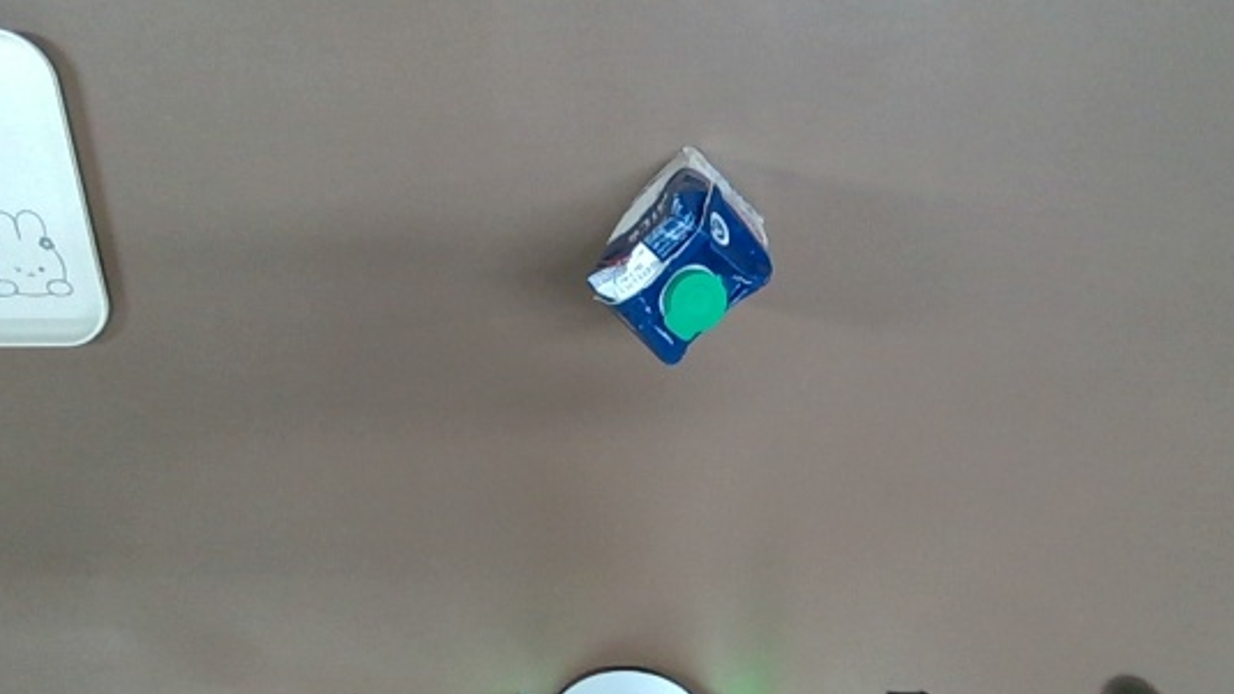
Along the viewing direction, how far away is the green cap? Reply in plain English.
About 44.6 cm.
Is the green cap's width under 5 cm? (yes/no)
Yes.
